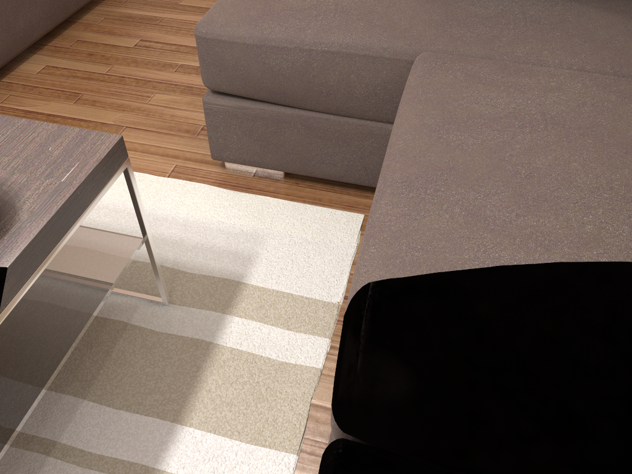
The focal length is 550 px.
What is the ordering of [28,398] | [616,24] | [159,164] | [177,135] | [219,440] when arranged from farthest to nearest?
[177,135] → [159,164] → [616,24] → [219,440] → [28,398]

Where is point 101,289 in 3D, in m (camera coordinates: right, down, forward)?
(-0.47, 0.12, 1.21)

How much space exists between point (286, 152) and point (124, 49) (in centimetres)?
127

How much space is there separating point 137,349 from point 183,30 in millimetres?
1859

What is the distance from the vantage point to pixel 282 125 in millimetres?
1712

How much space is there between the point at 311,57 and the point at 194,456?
106cm

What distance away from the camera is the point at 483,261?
0.88 m

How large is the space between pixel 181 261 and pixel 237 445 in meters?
0.60

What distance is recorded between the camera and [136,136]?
207 centimetres

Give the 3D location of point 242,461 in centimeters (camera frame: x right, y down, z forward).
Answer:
(-16, 50, 121)

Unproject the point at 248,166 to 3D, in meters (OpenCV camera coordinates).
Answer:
(-0.24, -0.24, 1.91)

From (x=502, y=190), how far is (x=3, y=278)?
0.88 meters

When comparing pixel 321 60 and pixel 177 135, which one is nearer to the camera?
pixel 321 60

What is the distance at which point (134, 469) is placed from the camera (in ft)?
3.91

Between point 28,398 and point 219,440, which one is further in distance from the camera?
point 219,440

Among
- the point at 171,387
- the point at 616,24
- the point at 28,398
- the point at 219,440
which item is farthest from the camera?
the point at 616,24

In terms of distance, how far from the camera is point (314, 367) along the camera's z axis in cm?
138

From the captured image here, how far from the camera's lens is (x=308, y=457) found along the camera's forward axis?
1222 mm

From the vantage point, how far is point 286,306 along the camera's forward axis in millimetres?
1511

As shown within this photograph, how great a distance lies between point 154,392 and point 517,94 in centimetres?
110

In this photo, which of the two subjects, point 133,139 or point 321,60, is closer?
point 321,60

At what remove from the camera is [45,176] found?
1.02 metres

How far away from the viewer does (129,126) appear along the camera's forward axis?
83.4 inches
